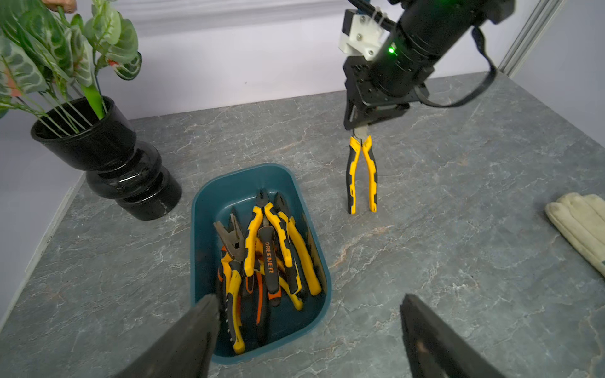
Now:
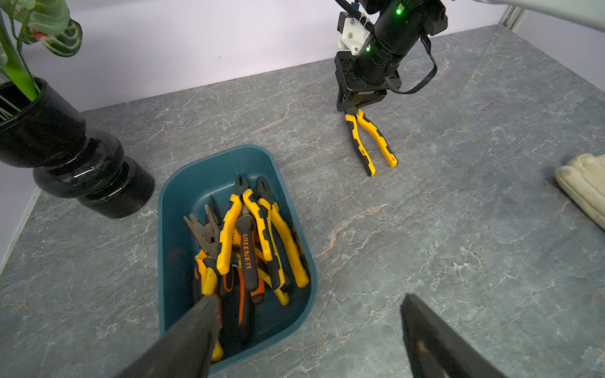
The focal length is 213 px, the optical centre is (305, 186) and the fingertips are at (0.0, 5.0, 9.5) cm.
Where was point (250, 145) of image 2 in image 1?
[272, 164]
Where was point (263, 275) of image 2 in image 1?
[281, 280]
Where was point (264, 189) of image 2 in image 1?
[282, 203]
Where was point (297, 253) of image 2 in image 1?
[311, 264]
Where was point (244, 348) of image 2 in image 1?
[259, 345]
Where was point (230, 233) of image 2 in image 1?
[254, 241]
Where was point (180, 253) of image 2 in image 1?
[205, 255]
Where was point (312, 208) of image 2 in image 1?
[325, 224]
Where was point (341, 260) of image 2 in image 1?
[349, 273]
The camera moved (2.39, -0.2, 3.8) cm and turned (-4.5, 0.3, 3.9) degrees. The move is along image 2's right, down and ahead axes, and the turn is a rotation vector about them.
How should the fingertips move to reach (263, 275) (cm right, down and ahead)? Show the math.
In image 1: (281, 280)
Lens distortion: small
Corrected for the turn = (281, 280) rotated by (4.5, -0.3, -3.9) degrees = (286, 262)
Shift in x = 286 − 263 = 23 px
Pixels from centre = 286 − 305 = -19 px
Depth = (focal length × move right − pixels from centre × move ahead) / shift = (213 × 2.39 − (-19) × 3.8) / 23 = (509.07 − (-72.2)) / 23 = 581.27 / 23 = 25.3 cm
Right of the camera ≈ -4.9 cm
Down from the camera ≈ 9.9 cm
From the fingertips = (right, down, depth) − fingertips = (-4.9, 9.9, 25.3) − (0.0, 5.0, 9.5) = (-4.9, 4.9, 15.8) cm
If I closed now, would that point be between the fingertips? no
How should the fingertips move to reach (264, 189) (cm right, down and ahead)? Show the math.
In image 1: (282, 203)
Lens distortion: small
Corrected for the turn = (282, 203) rotated by (4.5, -0.3, -3.9) degrees = (282, 188)
Shift in x = 282 − 264 = 18 px
Pixels from centre = 282 − 305 = -23 px
Depth = (focal length × move right − pixels from centre × move ahead) / shift = (213 × 2.39 − (-23) × 3.8) / 18 = (509.07 − (-87.4)) / 18 = 596.47 / 18 = 33.1 cm
Right of the camera = (x − centre x) × depth / focal length = (264 − 305) × 33.1 / 213 = -6.4 cm
Down from the camera = (y − centre y) × depth / focal length = (189 − 186) × 33.1 / 213 = 0.5 cm
From the fingertips = (right, down, depth) − fingertips = (-6.4, 0.5, 33.1) − (0.0, 5.0, 9.5) = (-6.4, -4.5, 23.6) cm
If I closed now, would that point be between the fingertips? no
